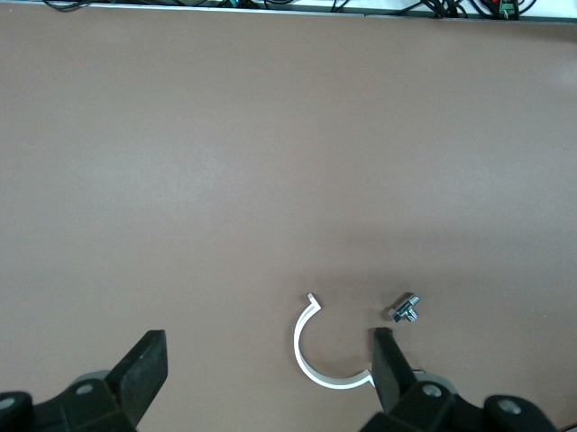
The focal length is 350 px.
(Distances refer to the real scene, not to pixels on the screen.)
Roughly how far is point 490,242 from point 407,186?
0.597 ft

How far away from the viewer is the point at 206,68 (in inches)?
23.61

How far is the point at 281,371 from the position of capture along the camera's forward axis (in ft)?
2.059

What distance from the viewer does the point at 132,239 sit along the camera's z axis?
612 mm

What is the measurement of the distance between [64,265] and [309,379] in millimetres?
481

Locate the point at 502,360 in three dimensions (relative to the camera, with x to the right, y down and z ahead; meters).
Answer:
(0.387, 0.258, 0.635)

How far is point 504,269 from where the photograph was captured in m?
0.626

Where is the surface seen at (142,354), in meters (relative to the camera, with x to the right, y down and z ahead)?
(-0.056, 0.050, 0.130)

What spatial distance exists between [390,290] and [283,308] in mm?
194

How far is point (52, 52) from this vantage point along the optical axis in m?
0.593

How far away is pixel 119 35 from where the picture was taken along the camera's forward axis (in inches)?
23.40

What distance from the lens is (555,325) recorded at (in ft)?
2.080

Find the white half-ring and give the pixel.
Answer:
[310,372]

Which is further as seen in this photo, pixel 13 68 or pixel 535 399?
pixel 535 399

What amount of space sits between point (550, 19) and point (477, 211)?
0.361 m

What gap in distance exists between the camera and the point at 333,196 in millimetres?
614
